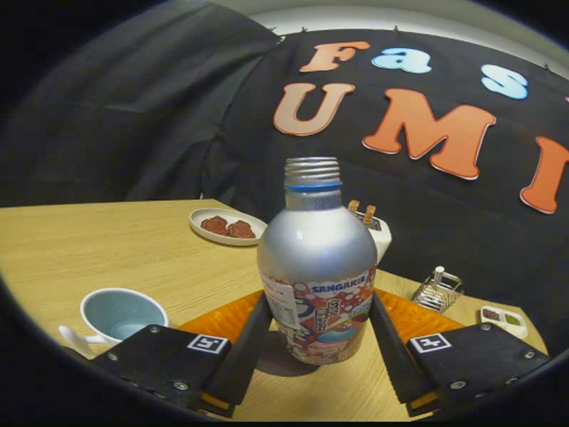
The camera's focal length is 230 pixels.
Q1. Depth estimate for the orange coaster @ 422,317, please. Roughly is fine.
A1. ~9 cm

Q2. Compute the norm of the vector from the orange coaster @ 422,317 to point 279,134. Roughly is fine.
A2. ~92 cm

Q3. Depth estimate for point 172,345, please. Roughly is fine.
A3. ~7 cm

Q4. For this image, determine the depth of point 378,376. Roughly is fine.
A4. ~22 cm

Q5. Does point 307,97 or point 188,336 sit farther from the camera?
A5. Point 307,97

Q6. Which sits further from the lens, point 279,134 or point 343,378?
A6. Point 279,134

